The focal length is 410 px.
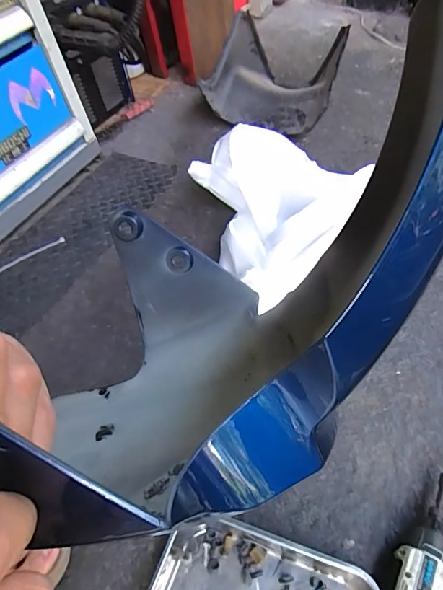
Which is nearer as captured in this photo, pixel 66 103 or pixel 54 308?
pixel 54 308

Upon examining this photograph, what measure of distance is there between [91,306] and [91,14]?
0.621 meters

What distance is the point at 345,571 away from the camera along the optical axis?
1.377 feet

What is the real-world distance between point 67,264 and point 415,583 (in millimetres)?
701

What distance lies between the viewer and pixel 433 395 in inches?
22.05

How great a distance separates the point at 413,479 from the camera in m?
0.497

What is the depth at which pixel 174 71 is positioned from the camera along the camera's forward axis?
1.175 meters

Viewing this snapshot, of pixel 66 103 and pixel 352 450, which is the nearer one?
pixel 352 450

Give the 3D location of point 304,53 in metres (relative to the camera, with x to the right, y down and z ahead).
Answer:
(0.263, -0.761, 1.283)

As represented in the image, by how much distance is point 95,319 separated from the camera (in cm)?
69.8

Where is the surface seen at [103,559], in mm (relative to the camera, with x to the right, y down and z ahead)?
(-139, 315, 494)

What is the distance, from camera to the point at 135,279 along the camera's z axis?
1.141 ft

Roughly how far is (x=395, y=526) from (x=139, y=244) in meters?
0.439

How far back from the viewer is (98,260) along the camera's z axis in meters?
0.776

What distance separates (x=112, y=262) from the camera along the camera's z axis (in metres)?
0.767

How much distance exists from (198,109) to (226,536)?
0.983m

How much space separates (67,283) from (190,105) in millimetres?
623

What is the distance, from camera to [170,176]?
914 mm

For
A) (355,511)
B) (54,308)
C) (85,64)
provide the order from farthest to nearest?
(85,64)
(54,308)
(355,511)

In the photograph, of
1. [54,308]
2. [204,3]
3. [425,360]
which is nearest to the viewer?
[425,360]

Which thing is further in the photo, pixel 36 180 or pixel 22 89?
pixel 36 180

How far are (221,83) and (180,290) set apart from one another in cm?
86.3

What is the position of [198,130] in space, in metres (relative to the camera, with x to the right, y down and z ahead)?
(-0.055, -0.407, 1.028)
